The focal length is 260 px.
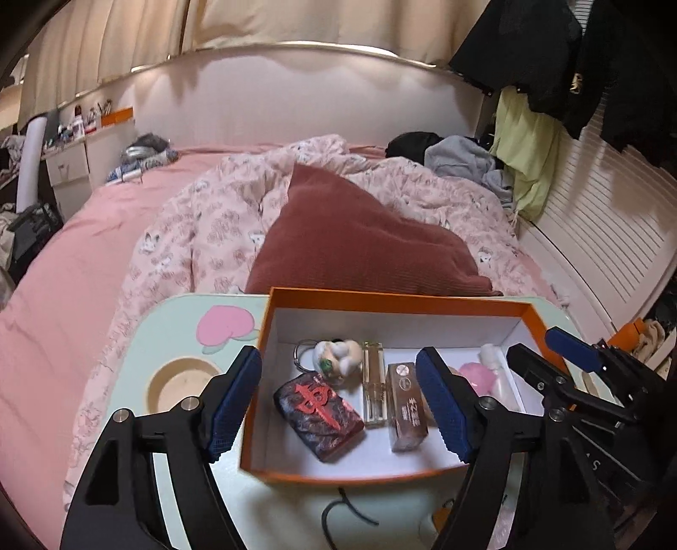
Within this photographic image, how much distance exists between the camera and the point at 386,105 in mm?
1016

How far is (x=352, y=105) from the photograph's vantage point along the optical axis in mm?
1016

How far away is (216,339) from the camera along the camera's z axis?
217 millimetres

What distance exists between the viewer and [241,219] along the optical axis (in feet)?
1.73

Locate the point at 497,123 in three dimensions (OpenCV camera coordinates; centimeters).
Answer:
(65.6, -65.9, 76.4)

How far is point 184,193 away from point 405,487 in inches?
34.05

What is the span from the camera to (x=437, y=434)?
168mm

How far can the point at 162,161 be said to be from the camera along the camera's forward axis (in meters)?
0.94

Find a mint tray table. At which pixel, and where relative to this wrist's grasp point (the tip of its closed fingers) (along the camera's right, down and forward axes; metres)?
(178,330), offset (-0.154, 0.010, 0.085)

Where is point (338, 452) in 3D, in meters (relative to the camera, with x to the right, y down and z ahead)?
(0.001, 0.118, 0.155)

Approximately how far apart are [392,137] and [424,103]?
25.4 centimetres

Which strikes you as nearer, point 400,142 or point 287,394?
point 287,394

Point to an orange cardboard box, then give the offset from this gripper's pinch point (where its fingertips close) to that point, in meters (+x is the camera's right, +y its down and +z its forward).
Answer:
(394, 301), offset (0.043, -0.022, 0.061)

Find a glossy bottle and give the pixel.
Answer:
(375, 389)

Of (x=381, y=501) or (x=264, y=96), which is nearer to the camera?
(x=381, y=501)

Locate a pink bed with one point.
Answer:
(64,288)

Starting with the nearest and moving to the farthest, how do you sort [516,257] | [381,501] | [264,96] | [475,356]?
[381,501] → [475,356] → [516,257] → [264,96]

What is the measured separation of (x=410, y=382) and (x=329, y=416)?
0.190ft

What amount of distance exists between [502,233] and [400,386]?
0.81 metres

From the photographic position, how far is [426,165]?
3.348 feet

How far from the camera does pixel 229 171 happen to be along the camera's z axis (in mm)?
698
